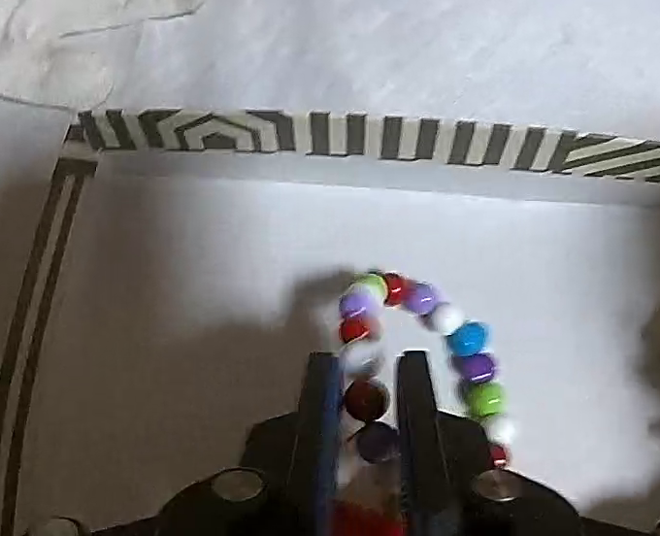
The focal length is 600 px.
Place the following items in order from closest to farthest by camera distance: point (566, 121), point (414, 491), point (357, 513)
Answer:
point (414, 491)
point (357, 513)
point (566, 121)

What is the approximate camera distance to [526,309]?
0.574 ft

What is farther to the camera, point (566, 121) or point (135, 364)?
point (566, 121)

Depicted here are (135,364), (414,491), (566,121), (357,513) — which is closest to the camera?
(414,491)

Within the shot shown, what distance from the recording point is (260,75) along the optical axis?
21.7cm

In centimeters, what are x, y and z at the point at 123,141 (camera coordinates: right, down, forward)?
(-6.6, -3.9, 17.8)

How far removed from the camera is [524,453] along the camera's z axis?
0.159 meters

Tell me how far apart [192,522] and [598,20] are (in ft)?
0.829

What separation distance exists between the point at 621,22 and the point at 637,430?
0.589 ft

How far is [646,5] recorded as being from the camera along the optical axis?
0.235 metres

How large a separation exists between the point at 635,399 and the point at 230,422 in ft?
0.397

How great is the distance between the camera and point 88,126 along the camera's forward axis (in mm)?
169

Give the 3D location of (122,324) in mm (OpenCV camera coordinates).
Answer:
(-64, 18, 176)

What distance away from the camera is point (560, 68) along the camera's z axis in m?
0.218

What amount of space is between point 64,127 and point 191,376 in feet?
0.369

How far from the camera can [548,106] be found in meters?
0.210

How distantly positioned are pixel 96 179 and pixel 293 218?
0.218 ft

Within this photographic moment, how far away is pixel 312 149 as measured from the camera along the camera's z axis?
17.6 centimetres

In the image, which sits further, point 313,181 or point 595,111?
point 595,111

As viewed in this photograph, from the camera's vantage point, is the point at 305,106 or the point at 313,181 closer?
the point at 313,181

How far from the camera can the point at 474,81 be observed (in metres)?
0.215

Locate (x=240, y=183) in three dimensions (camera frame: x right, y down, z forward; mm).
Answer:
(-29, -27, 192)

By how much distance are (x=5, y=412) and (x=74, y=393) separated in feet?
0.100
